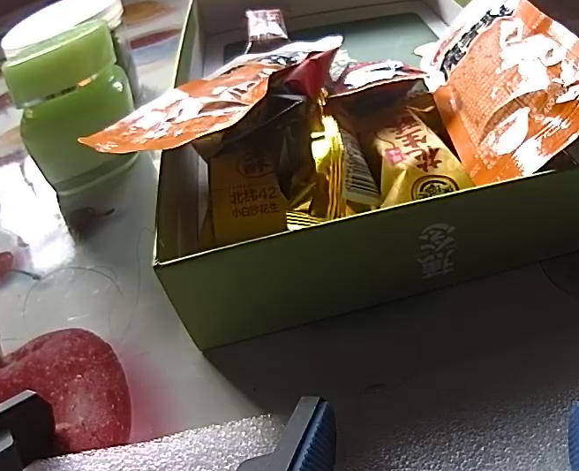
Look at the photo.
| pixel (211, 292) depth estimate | 0.144 meters |
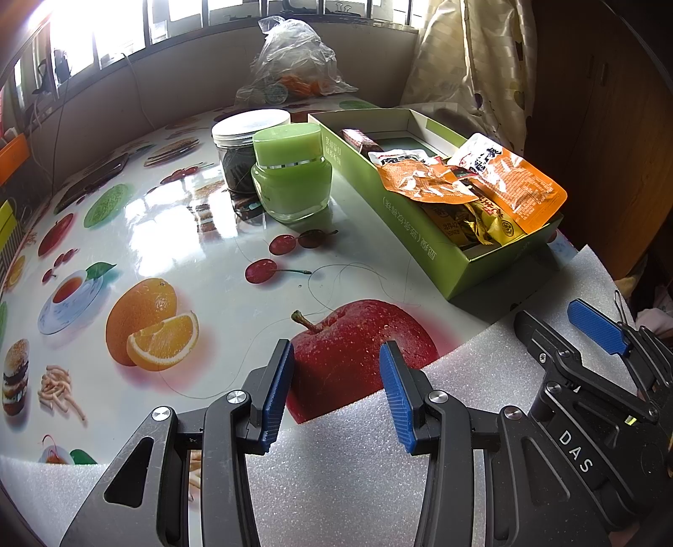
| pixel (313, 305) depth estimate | 0.146 meters |
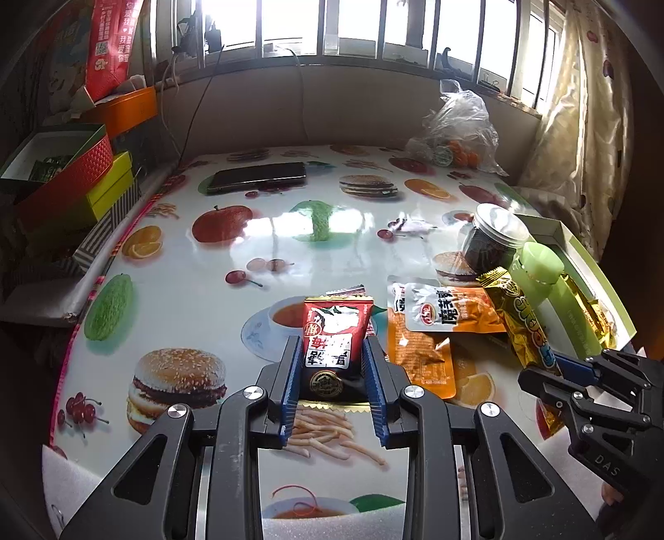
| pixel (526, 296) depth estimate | 0.201 meters |
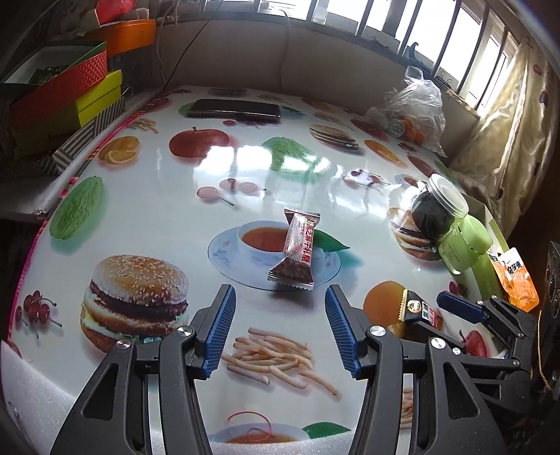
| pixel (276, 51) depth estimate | 0.397 meters |
